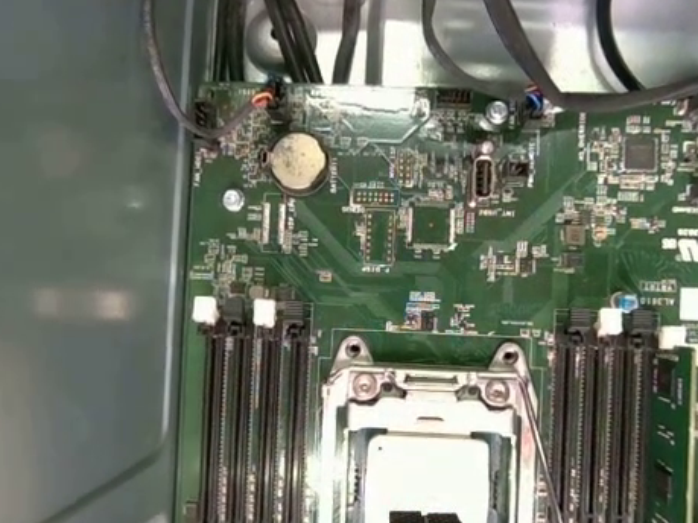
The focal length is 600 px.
- closer: the point at 134,189 or the point at 599,49: the point at 134,189
- the point at 406,198 depth from viewpoint: 22 cm
- the point at 385,123 distance from lens: 22 cm
- depth at the point at 551,213: 21 cm
- distance between the point at 551,213 and the point at 599,49: 7 cm
- depth of the point at 634,234: 21 cm
- estimated 3D distance, the point at 634,234 to the point at 134,189: 17 cm
